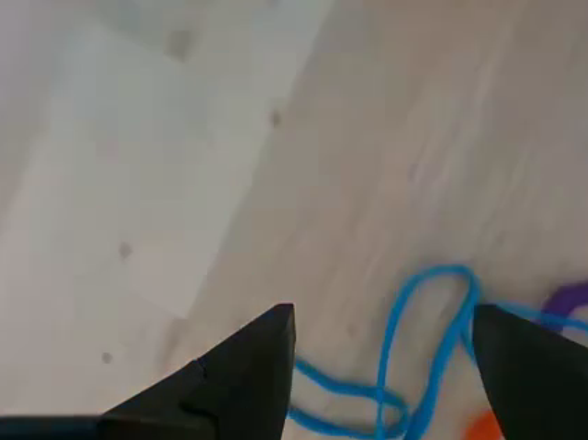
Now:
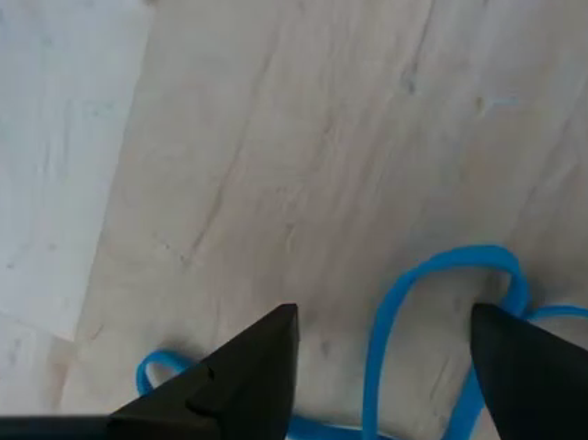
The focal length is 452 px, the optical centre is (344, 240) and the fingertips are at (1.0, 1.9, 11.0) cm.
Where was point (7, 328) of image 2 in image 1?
[144, 309]
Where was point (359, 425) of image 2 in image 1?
[371, 387]
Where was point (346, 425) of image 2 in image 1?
[365, 385]
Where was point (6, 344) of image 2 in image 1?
[140, 321]
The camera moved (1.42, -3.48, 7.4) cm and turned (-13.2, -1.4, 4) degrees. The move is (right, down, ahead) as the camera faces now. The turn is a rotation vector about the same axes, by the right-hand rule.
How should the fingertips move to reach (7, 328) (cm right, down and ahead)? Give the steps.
Same point in image 1: (144, 309)
Lens distortion: small
With the camera's turn undone = (144, 309) rotated by (13.2, 1.4, -4) degrees = (161, 217)
Parallax in x = 161 - 7 = 154 px
Pixels from centre = 161 - 344 = -183 px
Depth = (focal length * move right - pixels from centre * move ahead) / parallax = (452 * 1.42 - (-183) * 7.4) / 154 = (641.84 - (-1354.2)) / 154 = 1996.04 / 154 = 13.0 cm
Right of the camera = (x - centre x) * depth / focal length = (7 - 344) * 13.0 / 452 = -9.7 cm
Down from the camera = (y - centre y) * depth / focal length = (328 - 240) * 13.0 / 452 = 2.5 cm
From the fingertips = (right, down, depth) - fingertips = (-9.7, 2.5, 13.0) - (1.0, 1.9, 11.0) = (-10.7, 0.6, 2.0) cm
Between the fingers? no
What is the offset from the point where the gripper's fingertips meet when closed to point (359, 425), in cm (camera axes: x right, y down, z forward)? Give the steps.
Same point in image 1: (371, 387)
Lens distortion: small
With the camera's turn undone = (371, 387) rotated by (13.2, 1.4, -4) degrees = (387, 276)
Parallax in y = 276 - 425 = -149 px
Pixels from centre = 276 - 240 = 36 px
Depth = (focal length * move down - pixels from centre * move ahead) / parallax = (452 * (-3.48) - 36 * 7.4) / (-149) = (-1572.96 - 266.4) / (-149) = -1839.36 / (-149) = 12.3 cm
Right of the camera = (x - centre x) * depth / focal length = (359 - 344) * 12.3 / 452 = 0.4 cm
Down from the camera = (y - centre y) * depth / focal length = (425 - 240) * 12.3 / 452 = 5.0 cm
From the fingertips = (right, down, depth) - fingertips = (0.4, 5.0, 12.3) - (1.0, 1.9, 11.0) = (-0.6, 3.1, 1.3) cm
Between the fingers? no
